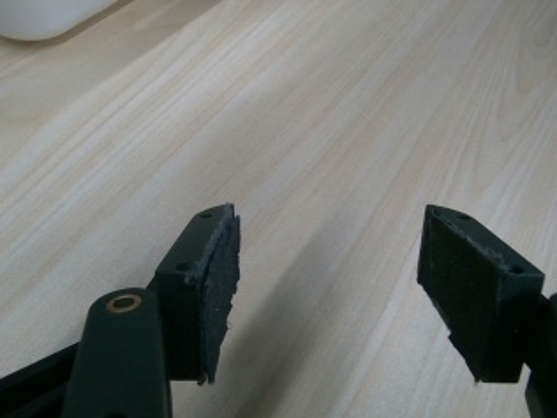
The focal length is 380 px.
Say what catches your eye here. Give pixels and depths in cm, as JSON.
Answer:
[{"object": "white tray", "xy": [29, 16], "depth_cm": 16.6}]

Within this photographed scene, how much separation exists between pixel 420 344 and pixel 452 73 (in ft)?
0.50

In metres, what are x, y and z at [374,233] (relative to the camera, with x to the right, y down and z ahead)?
(0.041, 0.011, 0.162)

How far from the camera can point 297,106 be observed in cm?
18.5

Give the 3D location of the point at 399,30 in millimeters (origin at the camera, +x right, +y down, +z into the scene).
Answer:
(71, -105, 222)

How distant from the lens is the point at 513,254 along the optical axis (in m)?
0.07

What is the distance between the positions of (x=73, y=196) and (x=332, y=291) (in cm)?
10.6

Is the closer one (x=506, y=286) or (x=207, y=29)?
(x=506, y=286)

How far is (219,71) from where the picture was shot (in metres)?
0.19

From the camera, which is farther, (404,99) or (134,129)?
(404,99)

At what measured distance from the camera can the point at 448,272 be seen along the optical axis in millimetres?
87

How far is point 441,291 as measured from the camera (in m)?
0.09

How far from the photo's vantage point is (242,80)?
0.613ft

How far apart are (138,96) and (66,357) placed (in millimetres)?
135

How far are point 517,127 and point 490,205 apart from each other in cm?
5.8

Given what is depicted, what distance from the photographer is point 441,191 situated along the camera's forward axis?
6.96 inches

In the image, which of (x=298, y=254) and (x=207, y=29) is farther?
(x=207, y=29)

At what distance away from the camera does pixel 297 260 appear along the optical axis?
152mm
